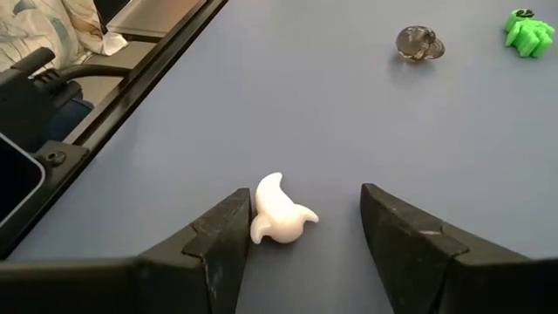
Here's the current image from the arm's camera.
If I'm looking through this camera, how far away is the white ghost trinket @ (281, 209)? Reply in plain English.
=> Relative to the camera, the white ghost trinket @ (281, 209) sits at a depth of 102 mm.
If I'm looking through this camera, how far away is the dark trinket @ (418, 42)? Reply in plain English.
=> Relative to the camera, the dark trinket @ (418, 42) sits at a depth of 155 mm.
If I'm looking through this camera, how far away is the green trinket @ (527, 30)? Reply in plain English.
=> Relative to the camera, the green trinket @ (527, 30) sits at a depth of 157 mm.
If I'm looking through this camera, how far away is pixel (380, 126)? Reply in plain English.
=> Relative to the camera, pixel (380, 126) sits at a depth of 136 mm.
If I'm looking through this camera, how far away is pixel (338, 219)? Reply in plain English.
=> Relative to the camera, pixel (338, 219) sits at a depth of 109 mm.
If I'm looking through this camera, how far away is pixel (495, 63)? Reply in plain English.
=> Relative to the camera, pixel (495, 63) sits at a depth of 159 mm.
